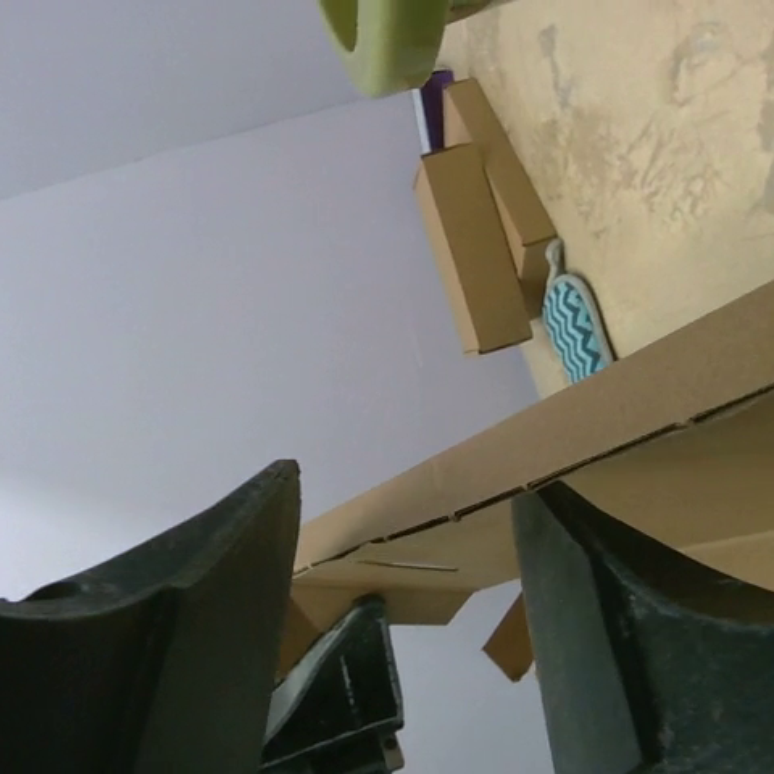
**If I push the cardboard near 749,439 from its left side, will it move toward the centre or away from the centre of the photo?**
away from the centre

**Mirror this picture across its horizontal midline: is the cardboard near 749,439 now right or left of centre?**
right

